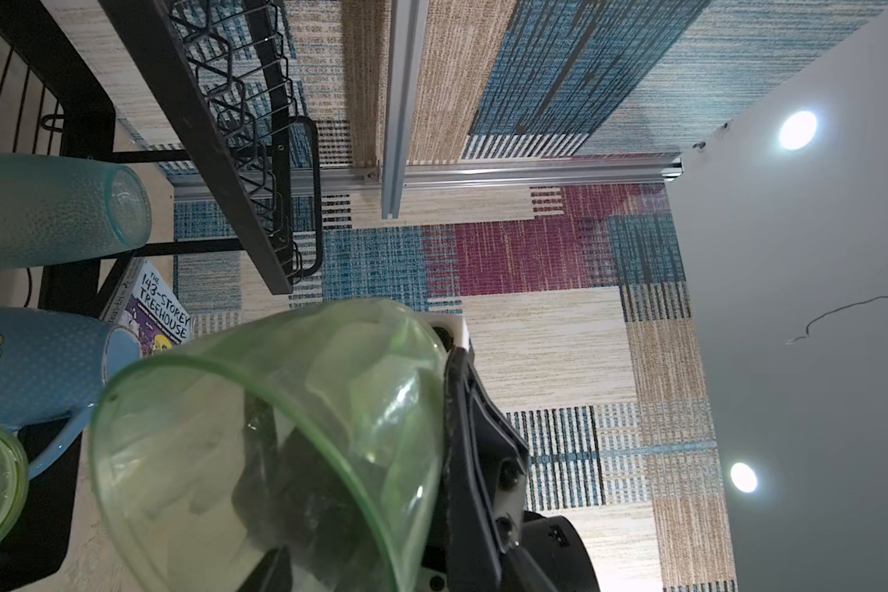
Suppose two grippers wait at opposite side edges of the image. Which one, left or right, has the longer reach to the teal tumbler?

Right

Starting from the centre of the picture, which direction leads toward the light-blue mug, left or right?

Left

